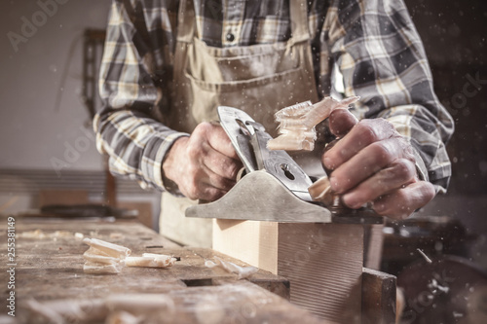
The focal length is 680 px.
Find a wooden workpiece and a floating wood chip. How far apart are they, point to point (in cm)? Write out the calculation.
Wooden workpiece: pixel (303, 261), depth ≈ 71.8 cm
Floating wood chip: pixel (304, 123), depth ≈ 76.5 cm
Offset in the image plane ≈ 14.9 cm
Depth offset = 76.5 - 71.8 = 4.7 cm
Distance = √(offset in the image plane² + depth offset²) = √(14.9² + 4.7²) = 15.6 cm
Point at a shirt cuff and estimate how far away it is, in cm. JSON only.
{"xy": [158, 161], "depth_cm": 103.6}
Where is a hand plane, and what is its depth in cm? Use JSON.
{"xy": [268, 182], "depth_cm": 76.8}
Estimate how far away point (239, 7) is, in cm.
117.4
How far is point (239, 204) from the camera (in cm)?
80.5
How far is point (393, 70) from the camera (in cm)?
112.2
